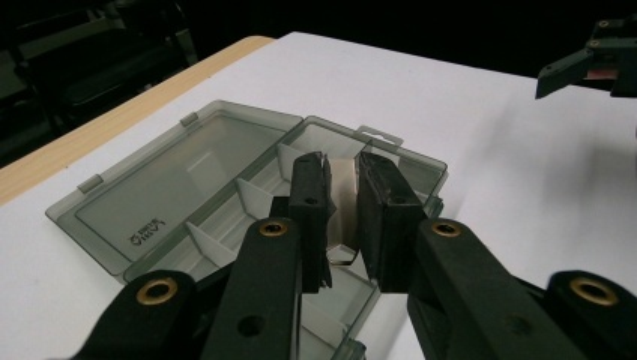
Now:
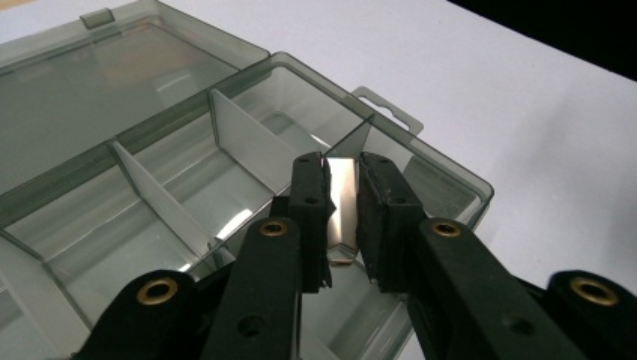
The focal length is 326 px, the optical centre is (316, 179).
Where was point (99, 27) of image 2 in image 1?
[190, 124]
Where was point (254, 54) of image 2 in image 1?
[293, 120]
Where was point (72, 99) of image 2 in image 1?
[189, 169]
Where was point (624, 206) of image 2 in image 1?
[553, 166]
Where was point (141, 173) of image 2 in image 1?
[255, 191]
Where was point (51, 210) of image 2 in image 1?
[201, 227]
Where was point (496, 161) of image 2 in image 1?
[461, 155]
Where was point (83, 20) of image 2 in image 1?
[181, 122]
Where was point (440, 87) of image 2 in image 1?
[416, 116]
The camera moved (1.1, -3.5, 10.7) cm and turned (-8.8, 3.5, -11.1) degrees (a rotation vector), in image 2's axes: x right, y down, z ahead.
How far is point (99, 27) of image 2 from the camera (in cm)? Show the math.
Match in image 1: (190, 124)
Lens distortion: small
Corrected for the turn = (190, 124) rotated by (8.8, -3.5, 11.1) degrees = (179, 41)
Disparity in x = 179 − 99 = 80 px
Pixels from centre = 179 − 316 = -137 px
Depth = (focal length × move right − pixels from centre × move ahead) / disparity = (326 × 1.1 − (-137) × 10.7) / 80 = (358.6 − (-1465.9)) / 80 = 1824.5 / 80 = 22.8 cm
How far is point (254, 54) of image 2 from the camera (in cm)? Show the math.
Match in image 1: (293, 120)
Lens distortion: small
Corrected for the turn = (293, 120) rotated by (8.8, -3.5, 11.1) degrees = (289, 61)
Disparity in x = 289 − 254 = 35 px
Pixels from centre = 289 − 316 = -27 px
Depth = (focal length × move right − pixels from centre × move ahead) / disparity = (326 × 1.1 − (-27) × 10.7) / 35 = (358.6 − (-288.9)) / 35 = 647.5 / 35 = 18.5 cm
